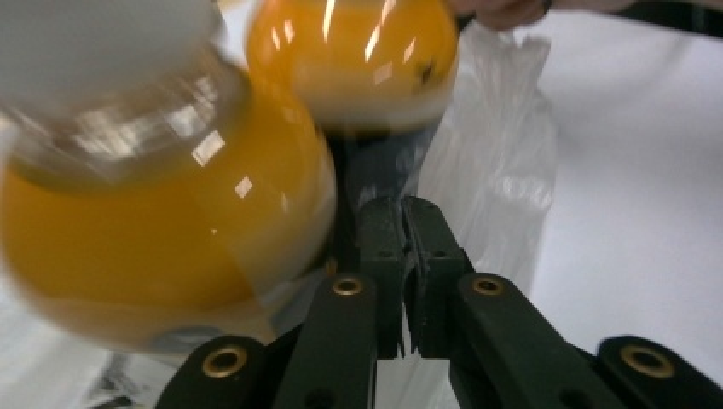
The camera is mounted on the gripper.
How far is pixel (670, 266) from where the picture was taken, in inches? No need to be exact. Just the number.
8
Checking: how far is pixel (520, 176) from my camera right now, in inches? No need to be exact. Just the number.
9
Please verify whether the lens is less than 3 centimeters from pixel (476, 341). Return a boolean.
False
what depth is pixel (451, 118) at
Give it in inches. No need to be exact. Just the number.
11
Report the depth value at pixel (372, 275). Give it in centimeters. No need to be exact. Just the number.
8
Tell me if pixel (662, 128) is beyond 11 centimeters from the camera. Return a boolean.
True
